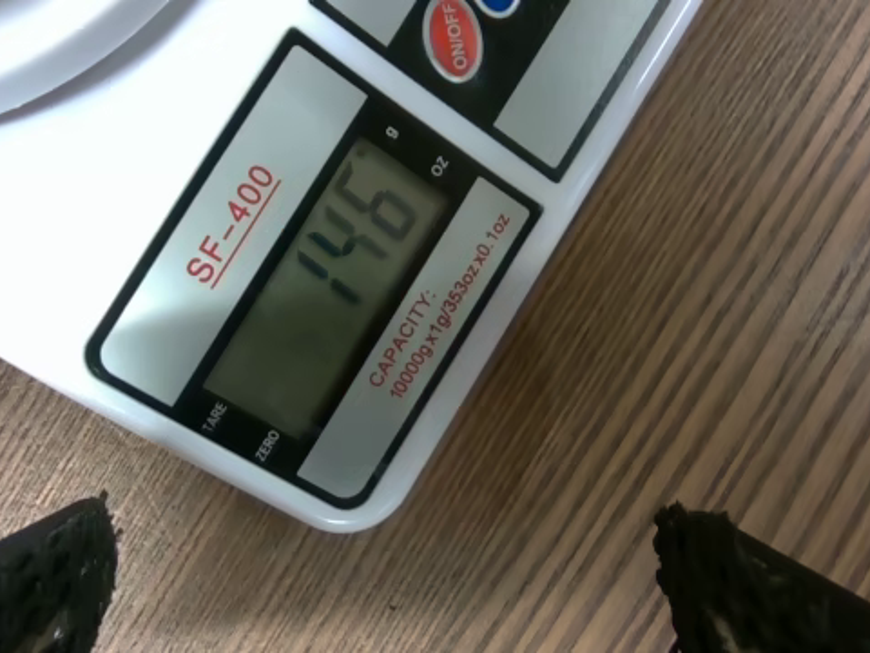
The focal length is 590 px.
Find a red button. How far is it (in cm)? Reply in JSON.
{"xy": [455, 48], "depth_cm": 10.6}
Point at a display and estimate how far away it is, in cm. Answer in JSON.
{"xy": [325, 298], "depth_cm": 10.4}
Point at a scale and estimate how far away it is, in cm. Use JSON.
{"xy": [241, 238], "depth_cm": 10.1}
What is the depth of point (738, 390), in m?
0.133
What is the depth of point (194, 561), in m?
0.122
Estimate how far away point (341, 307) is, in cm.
10.5
